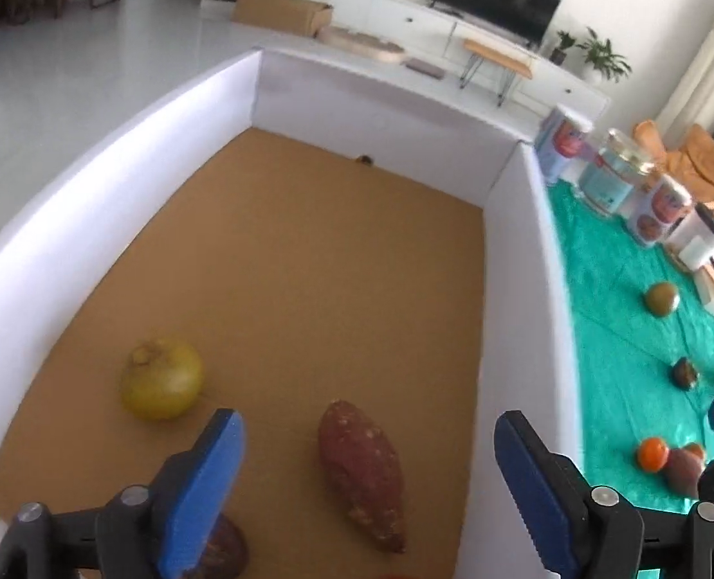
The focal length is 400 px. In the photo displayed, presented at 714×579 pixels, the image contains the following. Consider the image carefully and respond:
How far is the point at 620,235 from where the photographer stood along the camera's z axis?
1.710ft

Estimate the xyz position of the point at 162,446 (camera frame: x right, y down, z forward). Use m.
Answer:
(-0.111, 0.087, 0.193)

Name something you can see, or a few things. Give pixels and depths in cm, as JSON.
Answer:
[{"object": "sweet potato", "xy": [363, 485], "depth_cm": 18.6}, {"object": "white-walled box", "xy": [49, 243], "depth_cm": 17.5}]

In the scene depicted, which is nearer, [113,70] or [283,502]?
[283,502]

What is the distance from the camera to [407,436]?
0.237 metres

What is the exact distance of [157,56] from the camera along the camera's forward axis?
1747 mm

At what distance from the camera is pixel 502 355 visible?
25.5 cm

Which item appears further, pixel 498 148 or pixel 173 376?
pixel 498 148

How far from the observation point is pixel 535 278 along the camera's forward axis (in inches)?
9.55

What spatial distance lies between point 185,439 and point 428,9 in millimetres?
2838

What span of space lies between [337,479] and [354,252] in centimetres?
18.7

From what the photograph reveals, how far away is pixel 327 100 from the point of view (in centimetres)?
37.6

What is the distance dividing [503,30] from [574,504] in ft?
9.846

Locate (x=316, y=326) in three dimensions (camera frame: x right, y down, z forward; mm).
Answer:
(-28, 25, 273)

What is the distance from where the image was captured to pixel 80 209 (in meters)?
0.195

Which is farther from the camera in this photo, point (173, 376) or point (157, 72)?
point (157, 72)

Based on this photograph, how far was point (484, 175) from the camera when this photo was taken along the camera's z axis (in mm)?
397

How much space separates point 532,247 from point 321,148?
0.835 feet
